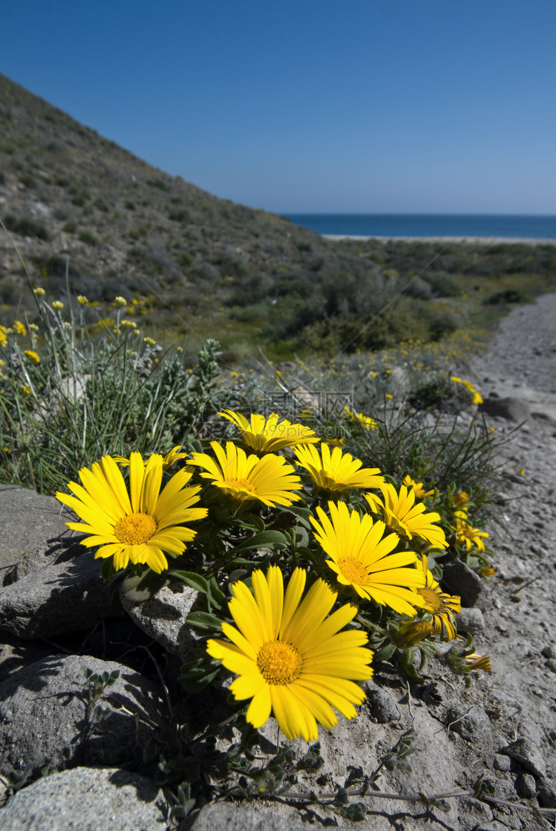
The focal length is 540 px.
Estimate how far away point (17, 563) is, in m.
0.291
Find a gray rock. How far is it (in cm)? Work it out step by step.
Location: (169, 620)
Edges: (121, 589), (203, 654)
Size in the image = √((203 − 121)² + (654 − 589)²) = 105 px
Physical size ≈ 4.4 cm
Depth = focal length × physical size ÷ size in the image = 540 × 4.4 ÷ 105 = 22.6 cm
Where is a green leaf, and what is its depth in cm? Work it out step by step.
Location: (262, 542)
Edges: (227, 551), (287, 537)
Size in the image = √((287 − 227)² + (551 − 537)²) = 62 px
Physical size ≈ 2.6 cm
Depth = focal length × physical size ÷ size in the image = 540 × 2.6 ÷ 62 = 22.6 cm
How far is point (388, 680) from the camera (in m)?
0.268
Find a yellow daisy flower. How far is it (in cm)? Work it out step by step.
Location: (293, 654)
Edges: (252, 577), (333, 725)
Size in the image = √((333 − 252)² + (725 − 577)²) = 169 px
Physical size ≈ 5.7 cm
Depth = focal length × physical size ÷ size in the image = 540 × 5.7 ÷ 169 = 18.2 cm
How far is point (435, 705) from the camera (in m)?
0.268
